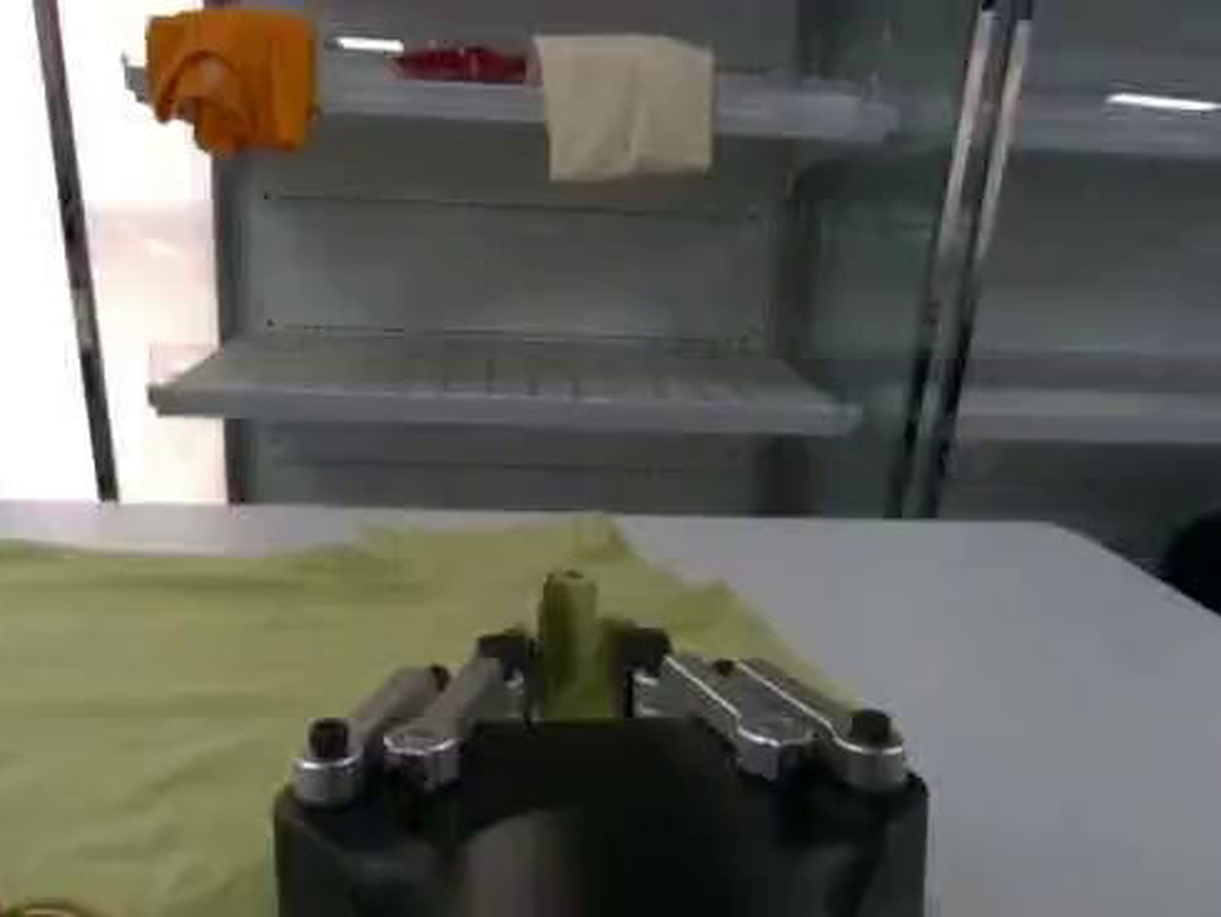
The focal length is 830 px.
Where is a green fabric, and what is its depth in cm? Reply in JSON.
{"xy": [31, 708], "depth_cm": 30.5}
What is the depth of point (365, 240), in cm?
133.6
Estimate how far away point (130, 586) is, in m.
0.400
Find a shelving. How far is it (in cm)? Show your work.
Position in the image: (302, 377)
Opposite edges: (178, 373), (816, 390)
Apparent size = √((816 - 178)² + (390 - 373)²) = 638 px
Real size ≈ 85.9 cm
Depth = focal length · real size / apparent size = 830 · 85.9 / 638 = 111.8 cm
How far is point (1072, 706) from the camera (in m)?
0.337
